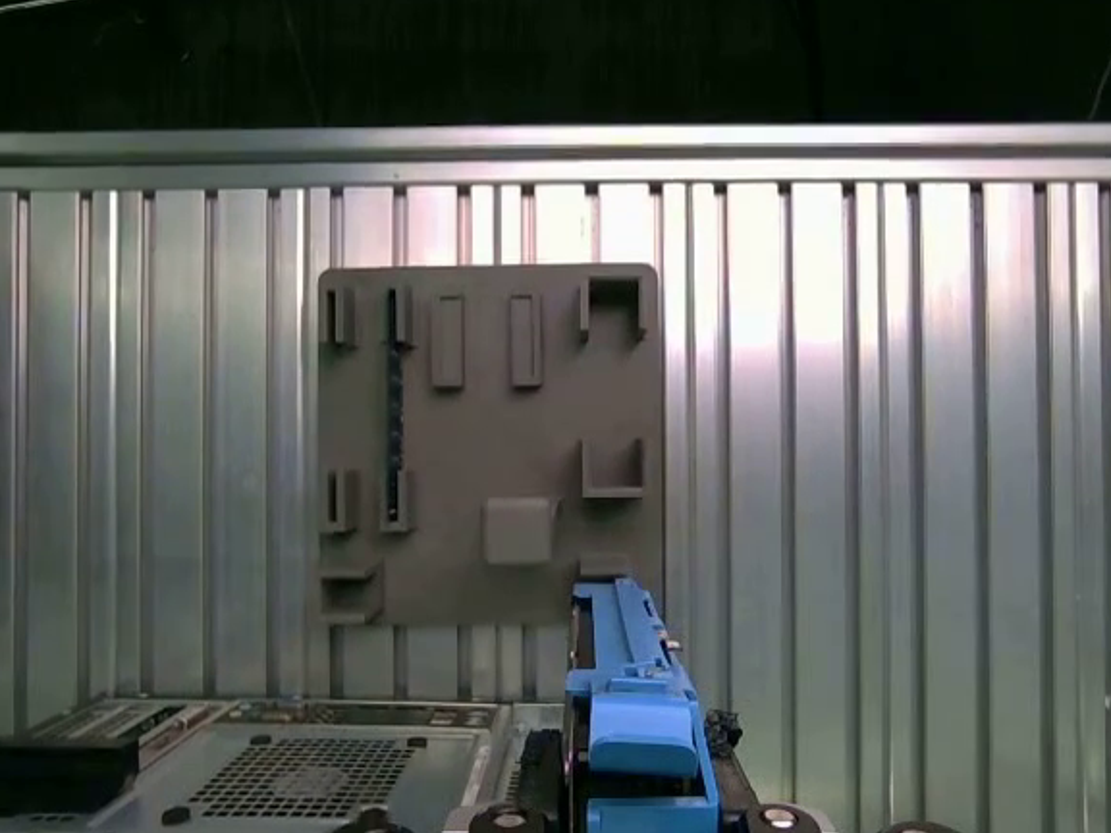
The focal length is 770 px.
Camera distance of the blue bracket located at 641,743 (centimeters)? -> 12.1 cm
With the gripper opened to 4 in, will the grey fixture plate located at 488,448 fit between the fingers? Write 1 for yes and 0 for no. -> 0
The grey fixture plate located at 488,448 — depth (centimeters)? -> 45.6 cm
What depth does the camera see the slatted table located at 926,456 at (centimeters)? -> 46.7 cm
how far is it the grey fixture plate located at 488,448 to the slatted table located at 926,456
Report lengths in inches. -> 10.5 in
